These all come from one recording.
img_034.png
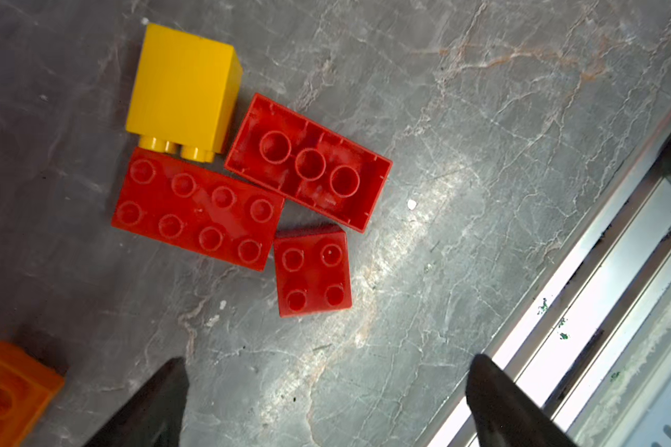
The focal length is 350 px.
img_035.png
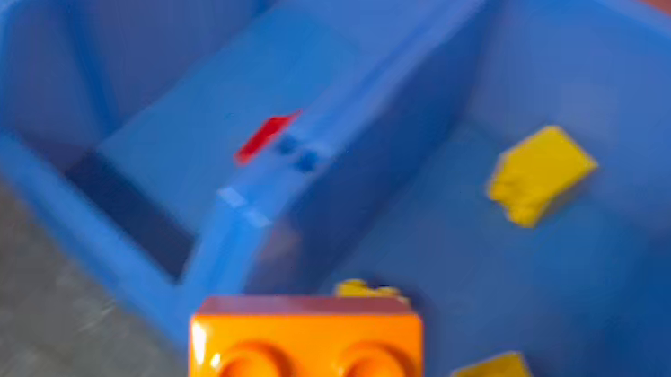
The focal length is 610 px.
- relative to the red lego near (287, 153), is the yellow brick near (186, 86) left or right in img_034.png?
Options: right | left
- left
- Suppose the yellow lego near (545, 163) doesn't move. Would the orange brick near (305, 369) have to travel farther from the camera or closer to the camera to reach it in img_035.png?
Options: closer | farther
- farther
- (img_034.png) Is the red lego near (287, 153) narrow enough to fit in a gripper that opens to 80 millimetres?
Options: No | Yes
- Yes
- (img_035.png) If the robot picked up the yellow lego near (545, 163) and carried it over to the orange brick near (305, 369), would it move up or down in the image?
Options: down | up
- down
